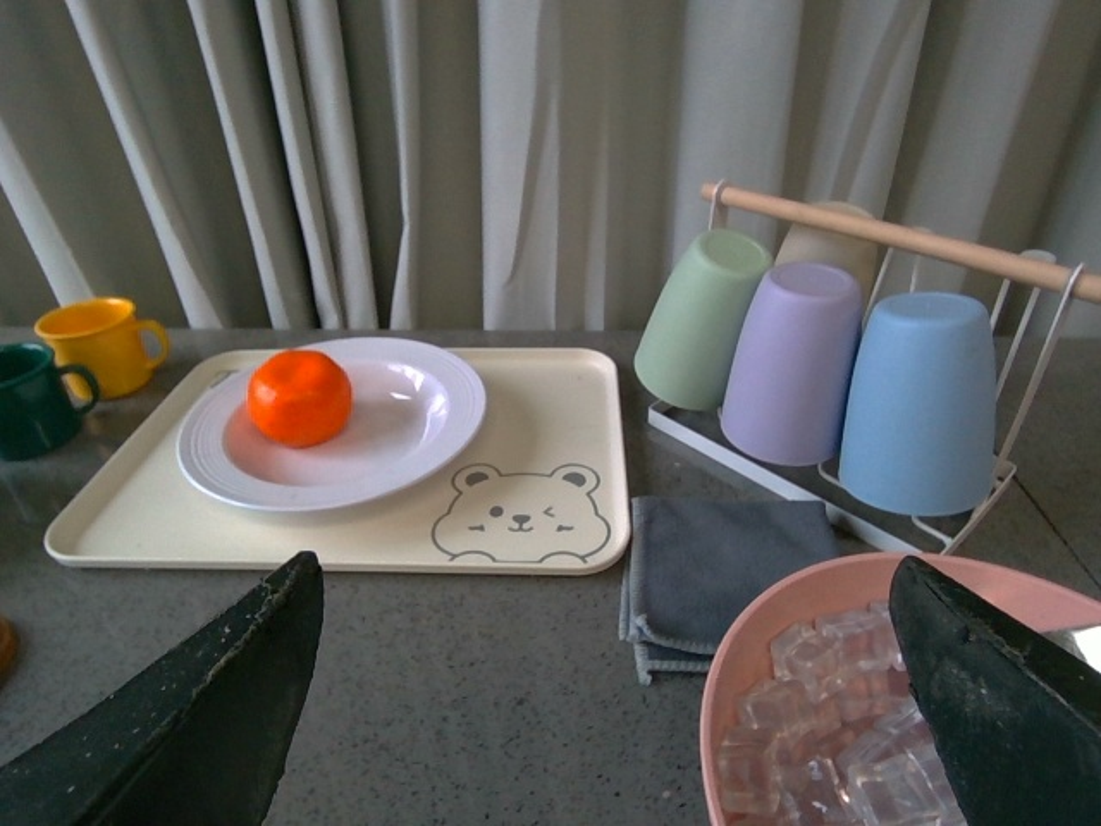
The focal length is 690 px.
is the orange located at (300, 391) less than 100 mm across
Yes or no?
Yes

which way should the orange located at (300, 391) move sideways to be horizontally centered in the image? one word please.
right

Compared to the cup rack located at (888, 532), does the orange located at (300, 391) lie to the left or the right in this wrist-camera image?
left

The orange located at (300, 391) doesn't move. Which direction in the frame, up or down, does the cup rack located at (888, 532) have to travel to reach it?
up

